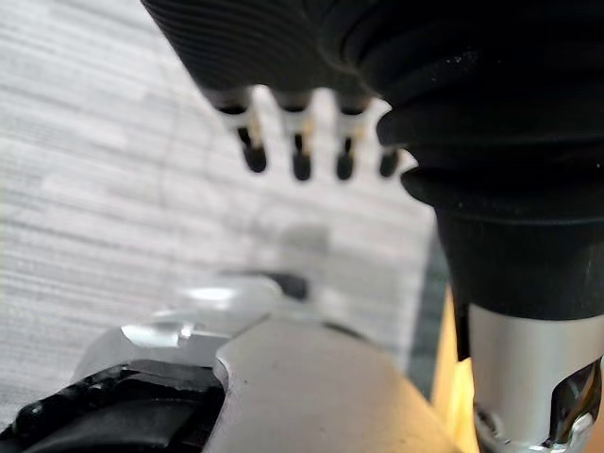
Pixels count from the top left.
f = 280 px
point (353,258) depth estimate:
59.9 cm
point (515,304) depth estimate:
6.1 cm
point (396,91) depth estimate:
6.2 cm
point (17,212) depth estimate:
47.9 cm
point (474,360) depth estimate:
7.3 cm
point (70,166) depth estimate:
50.3 cm
